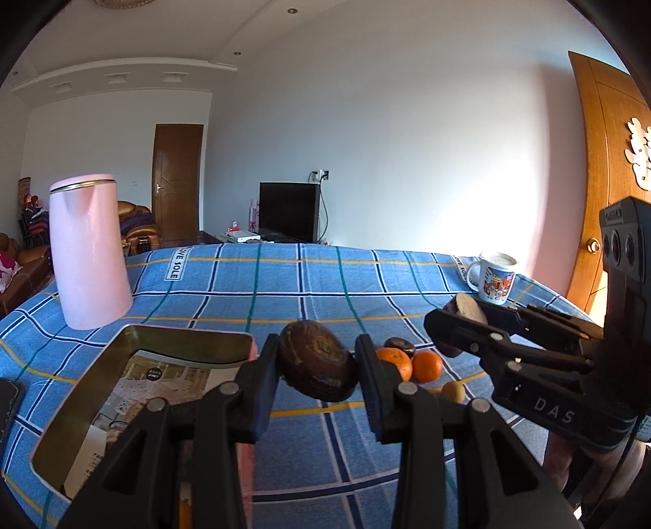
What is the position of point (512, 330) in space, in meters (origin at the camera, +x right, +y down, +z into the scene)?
(0.133, 0.036, 0.130)

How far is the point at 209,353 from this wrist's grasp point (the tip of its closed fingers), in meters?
0.154

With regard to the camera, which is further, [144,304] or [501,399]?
[144,304]

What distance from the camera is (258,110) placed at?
2276mm

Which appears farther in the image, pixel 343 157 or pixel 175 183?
pixel 175 183

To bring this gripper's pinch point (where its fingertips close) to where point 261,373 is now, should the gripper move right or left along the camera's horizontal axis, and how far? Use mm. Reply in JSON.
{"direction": "left", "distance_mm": 21}

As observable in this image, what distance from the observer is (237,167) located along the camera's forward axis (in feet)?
9.130

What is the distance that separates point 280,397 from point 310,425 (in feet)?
0.136

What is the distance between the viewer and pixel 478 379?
0.229m

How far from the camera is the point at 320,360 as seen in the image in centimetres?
10.0

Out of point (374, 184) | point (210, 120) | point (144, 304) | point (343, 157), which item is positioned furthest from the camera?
point (210, 120)

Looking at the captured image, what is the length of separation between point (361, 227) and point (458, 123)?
92.0cm

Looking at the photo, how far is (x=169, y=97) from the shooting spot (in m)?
2.756

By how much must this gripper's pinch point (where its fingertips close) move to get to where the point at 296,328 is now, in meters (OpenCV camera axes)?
(-0.010, -0.012, -0.021)

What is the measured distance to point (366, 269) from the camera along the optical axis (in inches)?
18.82

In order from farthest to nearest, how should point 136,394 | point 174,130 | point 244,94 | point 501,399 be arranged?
point 174,130 → point 244,94 → point 136,394 → point 501,399

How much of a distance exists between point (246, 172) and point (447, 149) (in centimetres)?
224.0

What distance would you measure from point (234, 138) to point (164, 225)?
1976 mm

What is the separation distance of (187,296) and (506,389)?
41.5 centimetres

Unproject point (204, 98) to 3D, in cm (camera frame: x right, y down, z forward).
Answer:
(-201.8, -317.0, 318.9)

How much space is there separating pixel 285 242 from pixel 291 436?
185.2 cm

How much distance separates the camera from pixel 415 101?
1103 millimetres

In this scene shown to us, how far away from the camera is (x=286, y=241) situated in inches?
76.79

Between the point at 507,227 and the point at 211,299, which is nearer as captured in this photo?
the point at 211,299

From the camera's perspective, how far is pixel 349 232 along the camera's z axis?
1.699 metres

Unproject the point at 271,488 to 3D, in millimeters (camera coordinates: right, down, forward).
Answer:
(-32, 143, 122)

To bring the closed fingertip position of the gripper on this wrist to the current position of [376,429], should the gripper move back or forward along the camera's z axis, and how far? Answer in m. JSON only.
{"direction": "back", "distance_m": 0.060}
